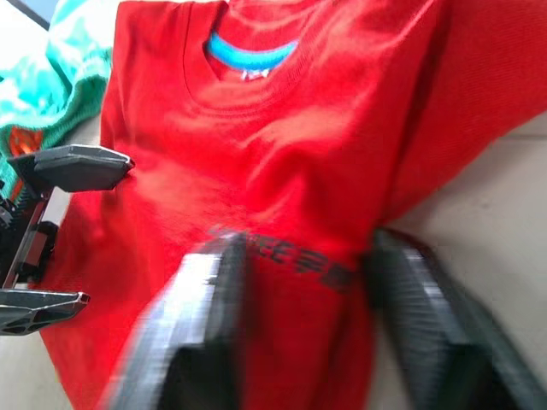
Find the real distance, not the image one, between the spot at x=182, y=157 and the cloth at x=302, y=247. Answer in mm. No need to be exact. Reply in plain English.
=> Straight-line distance, the spot at x=182, y=157 to the cloth at x=302, y=247: 88 mm.
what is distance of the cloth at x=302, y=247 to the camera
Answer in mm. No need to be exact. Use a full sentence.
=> The camera is separated from the cloth at x=302, y=247 by 87 mm.
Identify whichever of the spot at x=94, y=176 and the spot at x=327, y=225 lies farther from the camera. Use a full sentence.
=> Looking at the spot at x=94, y=176 and the spot at x=327, y=225, the one further back is the spot at x=94, y=176.
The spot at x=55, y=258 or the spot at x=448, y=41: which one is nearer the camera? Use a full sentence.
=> Between the spot at x=448, y=41 and the spot at x=55, y=258, the nearer to the camera turns out to be the spot at x=448, y=41.
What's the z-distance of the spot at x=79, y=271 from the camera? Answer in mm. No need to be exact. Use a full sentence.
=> Looking through the camera, the spot at x=79, y=271 is about 165 mm away.
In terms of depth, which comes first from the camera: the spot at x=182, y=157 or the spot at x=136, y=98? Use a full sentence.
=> Between the spot at x=182, y=157 and the spot at x=136, y=98, the one closer to the camera is the spot at x=182, y=157.
